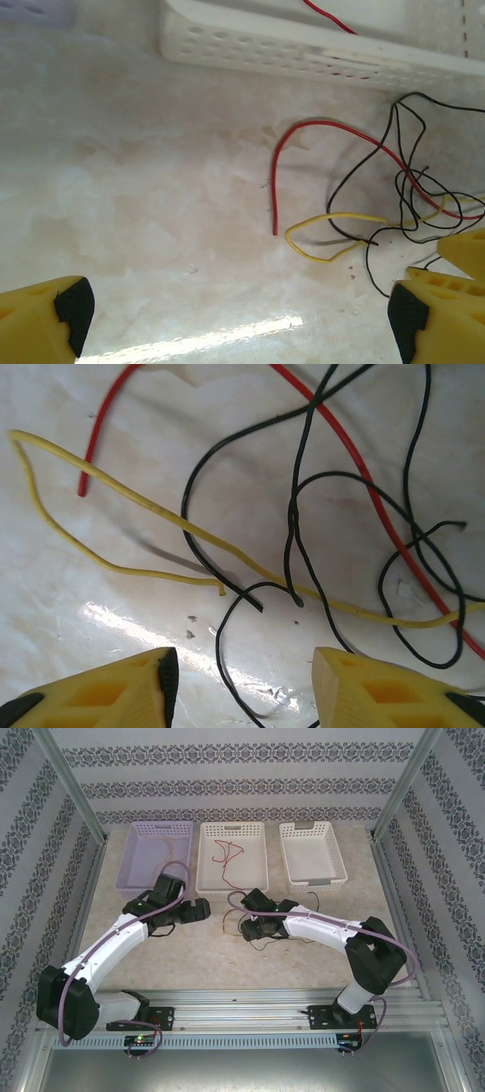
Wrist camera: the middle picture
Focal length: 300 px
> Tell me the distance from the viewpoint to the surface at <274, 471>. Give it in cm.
13.8 centimeters
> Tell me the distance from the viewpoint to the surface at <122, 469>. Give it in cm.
14.5 centimeters
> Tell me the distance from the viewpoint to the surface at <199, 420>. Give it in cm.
14.0 centimeters
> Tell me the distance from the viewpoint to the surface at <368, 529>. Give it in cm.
13.6 centimeters
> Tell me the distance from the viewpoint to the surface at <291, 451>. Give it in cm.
13.7 centimeters
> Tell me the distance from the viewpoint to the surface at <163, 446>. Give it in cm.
14.2 centimeters
